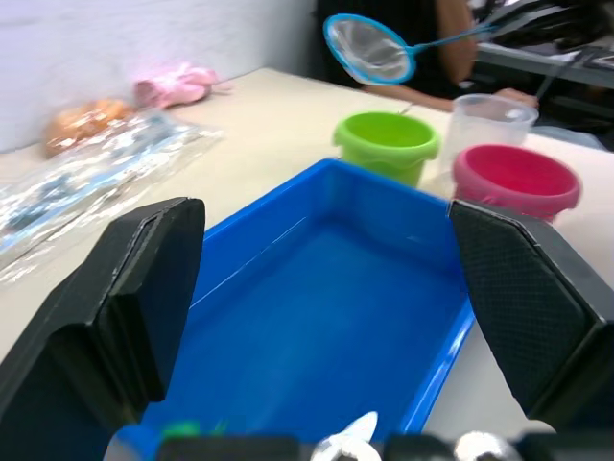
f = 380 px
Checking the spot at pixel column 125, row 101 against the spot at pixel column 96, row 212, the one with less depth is the spot at pixel column 96, row 212.
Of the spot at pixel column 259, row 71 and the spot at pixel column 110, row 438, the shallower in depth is the spot at pixel column 110, row 438.
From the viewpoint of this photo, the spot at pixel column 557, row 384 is six centimetres away.
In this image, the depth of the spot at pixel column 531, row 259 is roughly seven centimetres.
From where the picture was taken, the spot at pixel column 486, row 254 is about eight centimetres away.
